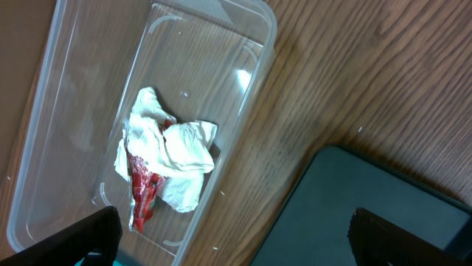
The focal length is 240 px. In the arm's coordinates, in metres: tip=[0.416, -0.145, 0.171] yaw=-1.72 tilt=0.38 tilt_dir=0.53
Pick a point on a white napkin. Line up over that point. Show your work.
White napkin: at (178, 157)
Spot straight below the gripper: (274, 143)
Error right in the image ≈ -0.100 m
Error up in the image ≈ -0.015 m
Image right, in the arm's axes = (cos(yaw), sin(yaw)) = (cos(-1.72), sin(-1.72)) = (-0.149, -0.989)
Image up, in the arm's axes = (-sin(yaw), cos(yaw)) = (0.989, -0.149)
Move = error right × image right + error up × image up = -0.100 × (-0.149, -0.989) + (-0.015) × (0.989, -0.149) = (0.000, 0.101) m
Target = tip + move = (0.416, -0.145) + (0.000, 0.101) = (0.416, -0.044) m
Length of the move = √(0.000² + 0.101²) = 0.101 m
Already lined up (within 0.02 m)? 0.101 ≥ 0.02, so no
